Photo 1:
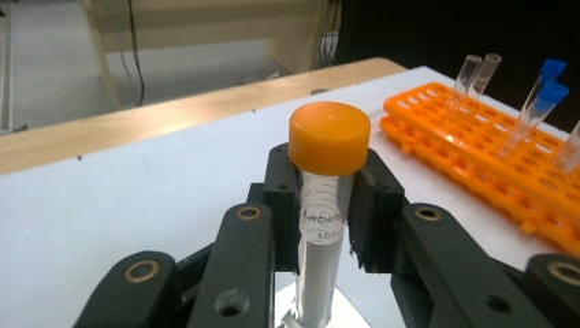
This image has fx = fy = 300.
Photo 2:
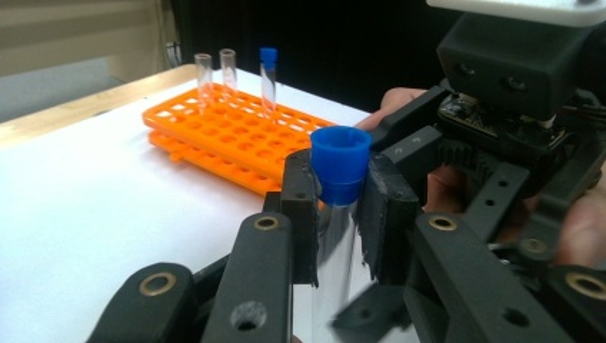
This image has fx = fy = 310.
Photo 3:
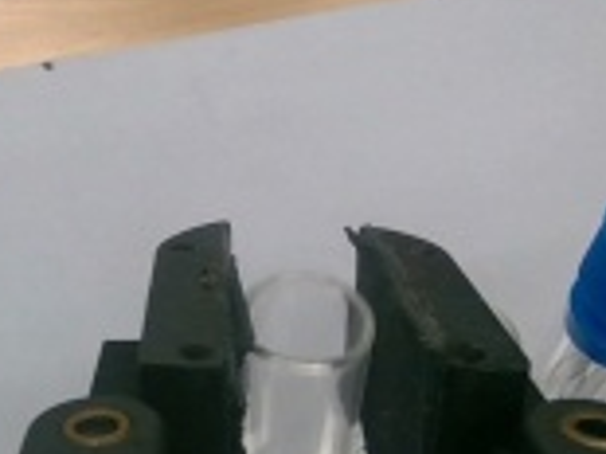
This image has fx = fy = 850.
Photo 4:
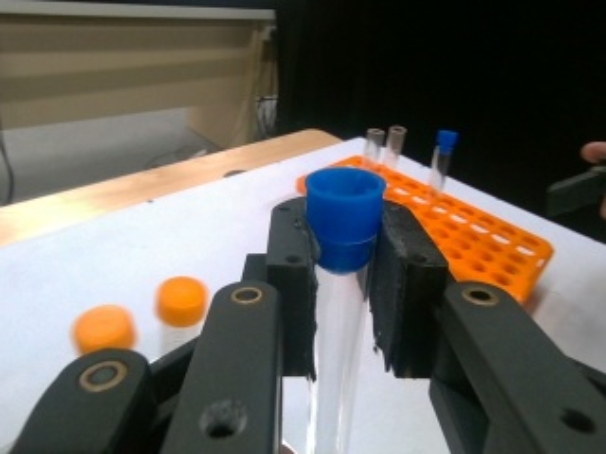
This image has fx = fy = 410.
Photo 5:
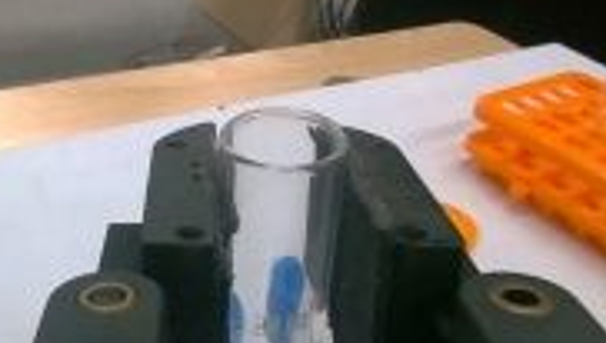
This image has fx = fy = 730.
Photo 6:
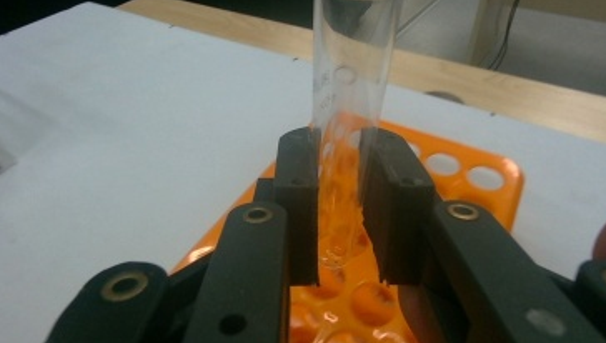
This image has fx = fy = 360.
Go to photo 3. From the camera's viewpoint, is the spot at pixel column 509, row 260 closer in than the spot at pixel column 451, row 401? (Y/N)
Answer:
N.
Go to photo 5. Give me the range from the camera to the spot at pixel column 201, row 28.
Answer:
Roughly 227.4 cm from the viewpoint.
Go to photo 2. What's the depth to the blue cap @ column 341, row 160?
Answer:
Its depth is about 9.3 cm.
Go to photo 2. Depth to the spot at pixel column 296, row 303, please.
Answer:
Approximately 23.7 cm.
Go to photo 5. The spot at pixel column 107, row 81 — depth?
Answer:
Roughly 53.3 cm from the viewpoint.
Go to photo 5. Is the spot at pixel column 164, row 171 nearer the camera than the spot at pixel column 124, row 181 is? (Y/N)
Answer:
Y.
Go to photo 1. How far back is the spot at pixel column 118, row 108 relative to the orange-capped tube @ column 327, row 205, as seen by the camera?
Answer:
It's 138.1 cm deeper.
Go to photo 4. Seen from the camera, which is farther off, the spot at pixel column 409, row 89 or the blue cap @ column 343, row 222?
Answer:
The spot at pixel column 409, row 89 is further away.
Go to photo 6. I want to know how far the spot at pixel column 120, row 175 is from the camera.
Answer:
About 28.2 cm.
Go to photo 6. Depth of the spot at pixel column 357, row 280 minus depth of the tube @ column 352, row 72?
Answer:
8.9 cm farther.
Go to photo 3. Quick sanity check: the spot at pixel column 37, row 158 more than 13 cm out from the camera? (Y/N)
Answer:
Y.
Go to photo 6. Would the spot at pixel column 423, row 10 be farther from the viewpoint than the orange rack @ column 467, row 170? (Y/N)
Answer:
Y.
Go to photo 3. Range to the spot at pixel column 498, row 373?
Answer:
Roughly 7.9 cm from the viewpoint.
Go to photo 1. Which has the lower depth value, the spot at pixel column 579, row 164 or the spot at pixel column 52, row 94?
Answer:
The nearer one is the spot at pixel column 579, row 164.
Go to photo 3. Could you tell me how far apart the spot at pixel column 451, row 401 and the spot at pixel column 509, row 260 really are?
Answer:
~22.2 cm
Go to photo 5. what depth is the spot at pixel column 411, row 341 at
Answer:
Depth: 8.4 cm.
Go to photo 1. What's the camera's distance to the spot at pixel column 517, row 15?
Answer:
Roughly 92.5 cm.
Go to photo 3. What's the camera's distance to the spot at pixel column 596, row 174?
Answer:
Looks like 34.1 cm.
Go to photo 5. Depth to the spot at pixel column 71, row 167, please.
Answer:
Looks like 39.7 cm.
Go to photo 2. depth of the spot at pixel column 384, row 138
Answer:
About 15.0 cm from the camera.
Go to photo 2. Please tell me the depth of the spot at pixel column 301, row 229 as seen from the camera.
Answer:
It's 8.2 cm away.
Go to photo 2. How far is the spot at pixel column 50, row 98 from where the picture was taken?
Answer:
About 170.7 cm from the camera.
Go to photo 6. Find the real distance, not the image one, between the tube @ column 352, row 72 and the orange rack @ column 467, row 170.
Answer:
Best guess: 15.2 cm.
